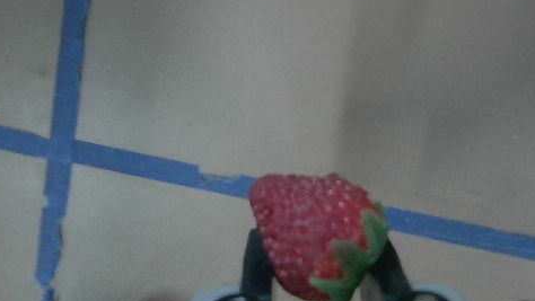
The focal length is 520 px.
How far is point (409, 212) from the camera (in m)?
0.202
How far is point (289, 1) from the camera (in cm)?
18.6
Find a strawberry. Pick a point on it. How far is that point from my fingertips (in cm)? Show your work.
Where the fingertips would meet: at (317, 262), depth ≈ 16.0 cm
Strawberry: at (322, 229), depth ≈ 12.0 cm
Forward = object depth - fingertip depth = 12.0 - 16.0 = -4.0 cm
Right of the fingertips ≈ -0.2 cm
Down from the fingertips ≈ -2.2 cm
Straight-line distance = √(forward² + right² + down²) = √((-4.0)² + (-0.2)² + (-2.2)²) = 4.6 cm
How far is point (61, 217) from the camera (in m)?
0.210
